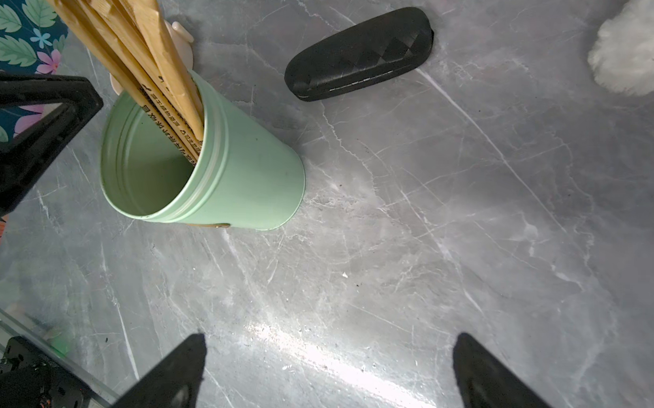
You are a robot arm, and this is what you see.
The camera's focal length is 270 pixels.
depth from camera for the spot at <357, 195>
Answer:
29.2 cm.
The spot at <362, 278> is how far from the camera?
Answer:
27.9 cm, roughly.
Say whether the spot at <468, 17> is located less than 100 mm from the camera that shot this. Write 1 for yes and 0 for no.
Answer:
0
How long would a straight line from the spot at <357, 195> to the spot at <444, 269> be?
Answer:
Best guess: 10.8 cm.
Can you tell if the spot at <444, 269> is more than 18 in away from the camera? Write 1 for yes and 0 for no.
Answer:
0
